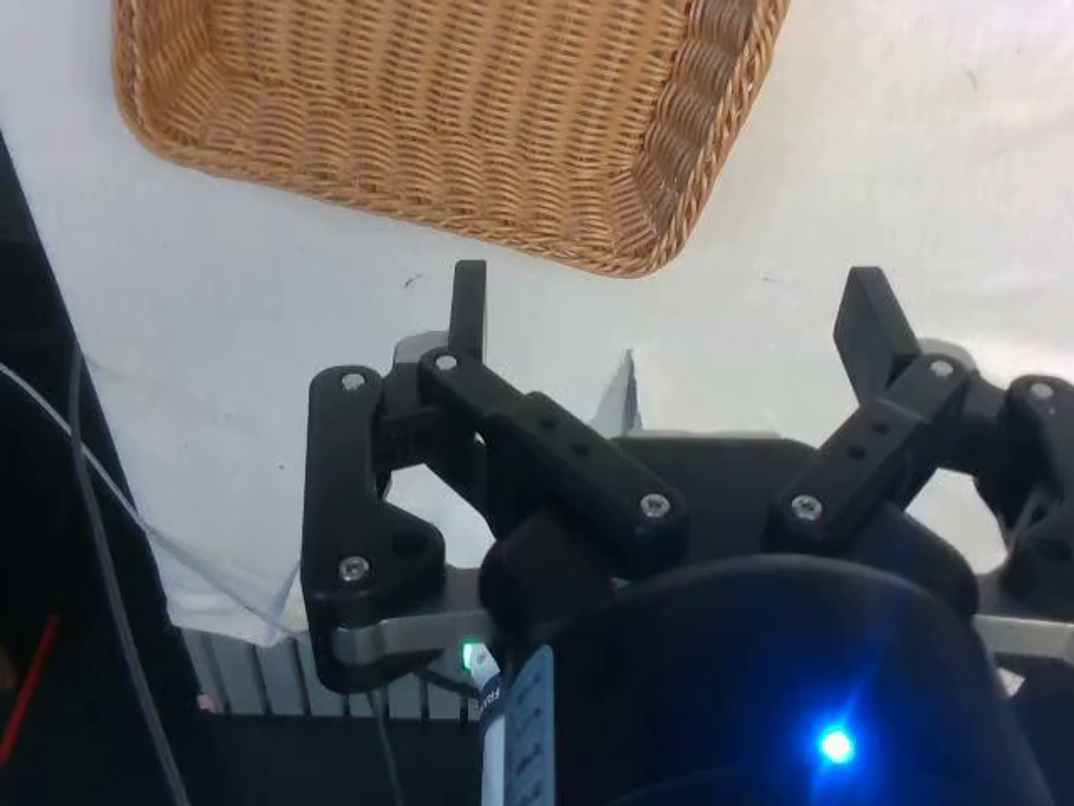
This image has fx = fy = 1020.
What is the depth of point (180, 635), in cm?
95.7
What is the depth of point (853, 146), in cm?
58.4
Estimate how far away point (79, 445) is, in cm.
75.5
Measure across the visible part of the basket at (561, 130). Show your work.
Real size ≈ 29.6 cm
Opposite edges: (140, 138), (734, 138)
Size in pixels = 734 − 140 = 594 px
